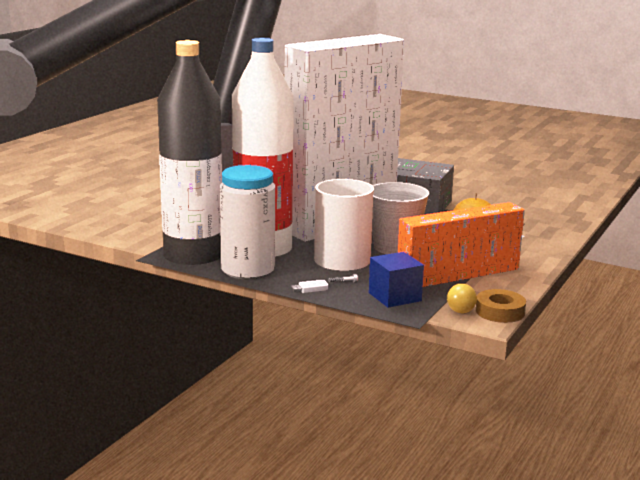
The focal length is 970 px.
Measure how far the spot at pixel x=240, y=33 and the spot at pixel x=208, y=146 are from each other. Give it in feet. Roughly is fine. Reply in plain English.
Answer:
Best guess: 1 foot.
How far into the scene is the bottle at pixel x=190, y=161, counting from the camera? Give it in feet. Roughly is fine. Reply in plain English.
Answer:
Looks like 4 feet.
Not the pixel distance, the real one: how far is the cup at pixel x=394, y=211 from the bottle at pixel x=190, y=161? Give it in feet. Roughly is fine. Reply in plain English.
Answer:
About 1 foot.
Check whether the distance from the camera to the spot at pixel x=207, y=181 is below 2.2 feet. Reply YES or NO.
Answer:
NO
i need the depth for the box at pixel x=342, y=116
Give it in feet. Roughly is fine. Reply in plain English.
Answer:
About 5 feet.
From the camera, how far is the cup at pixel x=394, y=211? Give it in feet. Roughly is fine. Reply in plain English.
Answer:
5 feet, roughly.
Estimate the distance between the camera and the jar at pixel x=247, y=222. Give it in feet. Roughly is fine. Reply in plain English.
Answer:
Looks like 4 feet.
